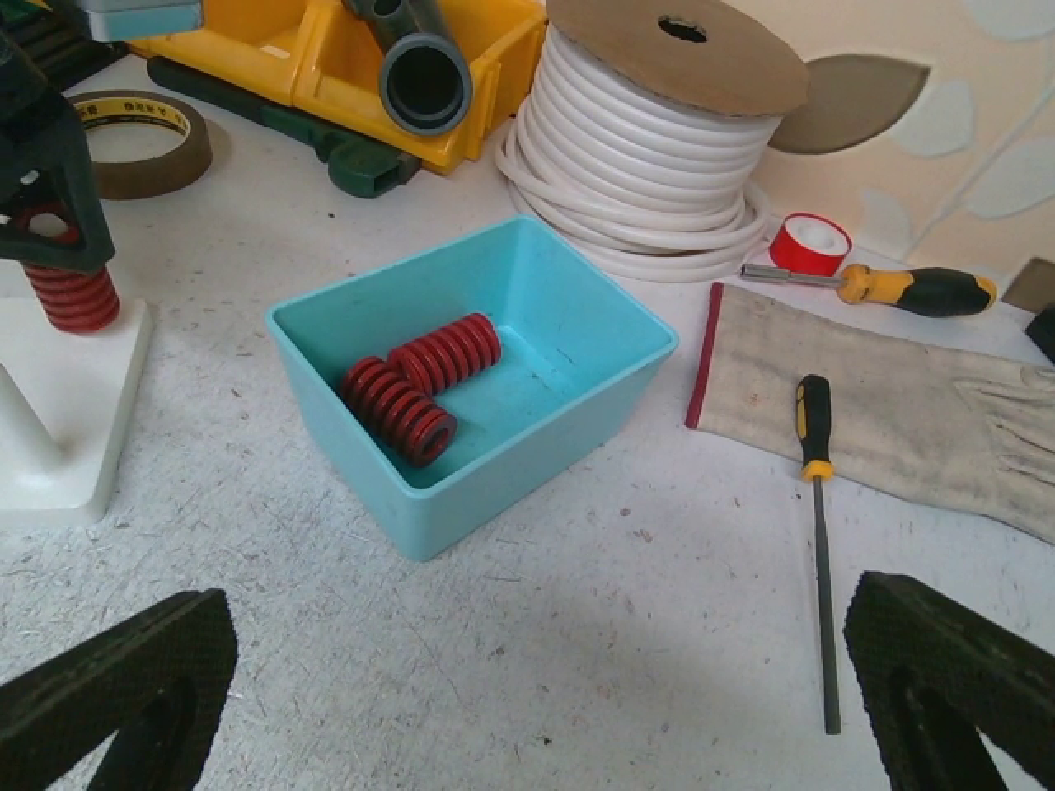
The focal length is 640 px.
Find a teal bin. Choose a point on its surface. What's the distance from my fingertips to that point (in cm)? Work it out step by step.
Where the fingertips would meet: at (529, 613), depth ≈ 9.6 cm
Teal bin: at (584, 346), depth ≈ 33.2 cm
Ahead = object depth - fingertip depth = 33.2 - 9.6 = 23.6 cm
Right of the fingertips ≈ 3.1 cm
Down from the fingertips ≈ -5.7 cm
Distance = √(ahead² + right² + down²) = √(23.6² + 3.1² + (-5.7)²) = 24.5 cm
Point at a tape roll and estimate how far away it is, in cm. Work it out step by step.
Location: (811, 246)
Edges: (780, 231), (841, 261)
Size in the image = √((841 - 780)² + (261 - 231)²) = 68 px
Actual size ≈ 4.6 cm
Distance from the camera = focal length · actual size / size in the image = 640 · 4.6 / 68 = 43.3 cm
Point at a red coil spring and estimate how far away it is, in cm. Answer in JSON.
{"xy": [78, 304], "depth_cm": 28.5}
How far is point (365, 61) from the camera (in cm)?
47.1
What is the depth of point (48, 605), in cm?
23.4
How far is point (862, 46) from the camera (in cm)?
44.1
